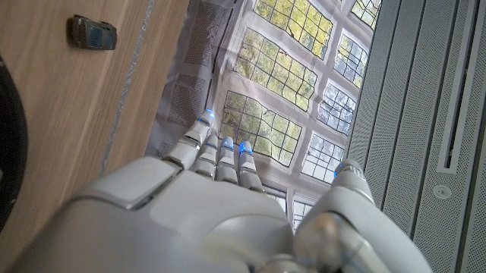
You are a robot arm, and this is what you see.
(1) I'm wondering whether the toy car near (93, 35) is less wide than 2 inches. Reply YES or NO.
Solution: YES
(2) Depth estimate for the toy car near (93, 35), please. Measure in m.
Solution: ~0.194 meters
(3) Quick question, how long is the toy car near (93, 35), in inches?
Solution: ~2.2 inches
